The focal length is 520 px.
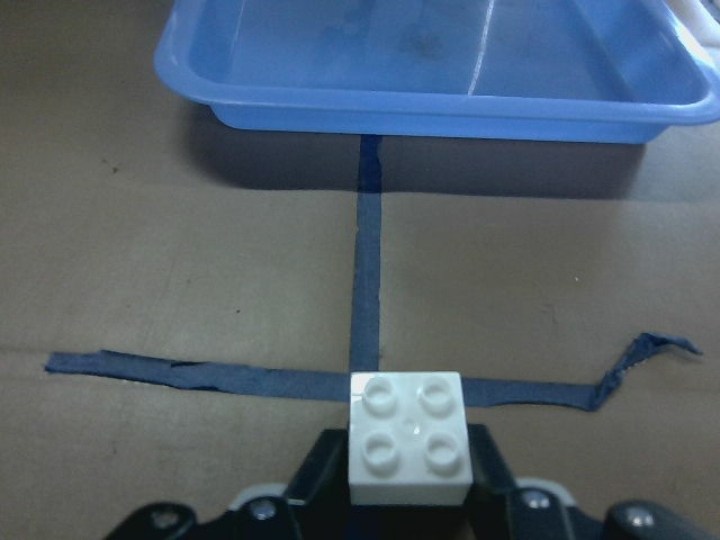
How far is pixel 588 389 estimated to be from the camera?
174mm

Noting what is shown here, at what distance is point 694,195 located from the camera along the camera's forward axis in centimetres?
23.8

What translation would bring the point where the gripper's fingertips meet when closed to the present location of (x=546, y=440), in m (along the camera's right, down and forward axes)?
(0.045, -0.006, 0.003)

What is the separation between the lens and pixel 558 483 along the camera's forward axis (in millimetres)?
154

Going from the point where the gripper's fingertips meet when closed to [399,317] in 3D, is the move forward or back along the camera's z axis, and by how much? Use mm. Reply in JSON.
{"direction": "forward", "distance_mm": 27}

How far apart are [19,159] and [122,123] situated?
4.6 cm

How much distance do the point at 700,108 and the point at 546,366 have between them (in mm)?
140

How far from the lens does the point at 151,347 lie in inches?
6.84

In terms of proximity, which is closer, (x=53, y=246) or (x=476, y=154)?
(x=53, y=246)

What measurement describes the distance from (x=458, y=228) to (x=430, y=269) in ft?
0.084

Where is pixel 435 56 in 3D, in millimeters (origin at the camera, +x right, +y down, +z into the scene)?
(40, -121, 299)

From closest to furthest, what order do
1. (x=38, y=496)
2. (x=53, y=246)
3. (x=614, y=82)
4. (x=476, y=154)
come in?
(x=38, y=496), (x=53, y=246), (x=476, y=154), (x=614, y=82)

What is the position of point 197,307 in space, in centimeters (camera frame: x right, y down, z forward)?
(-6.0, 1.5, 18.5)

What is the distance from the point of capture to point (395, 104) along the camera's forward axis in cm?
21.3

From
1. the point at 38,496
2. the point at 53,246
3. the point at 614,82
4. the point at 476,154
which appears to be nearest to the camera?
the point at 38,496

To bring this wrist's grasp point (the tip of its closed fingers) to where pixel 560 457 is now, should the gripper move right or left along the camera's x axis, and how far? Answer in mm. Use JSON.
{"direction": "right", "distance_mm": 49}

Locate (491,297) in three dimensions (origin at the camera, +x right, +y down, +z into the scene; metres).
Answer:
(0.047, 0.012, 0.195)

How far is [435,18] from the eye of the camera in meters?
0.328

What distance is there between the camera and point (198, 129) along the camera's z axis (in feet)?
0.803

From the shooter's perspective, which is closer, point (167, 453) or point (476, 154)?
point (167, 453)

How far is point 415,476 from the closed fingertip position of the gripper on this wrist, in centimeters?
2.7

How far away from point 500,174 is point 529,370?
0.324ft

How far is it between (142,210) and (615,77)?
26.4 cm

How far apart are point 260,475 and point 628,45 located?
0.299 meters

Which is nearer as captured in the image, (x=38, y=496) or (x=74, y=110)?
(x=38, y=496)

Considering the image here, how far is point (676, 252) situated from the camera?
8.49 inches

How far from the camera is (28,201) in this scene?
8.30 inches
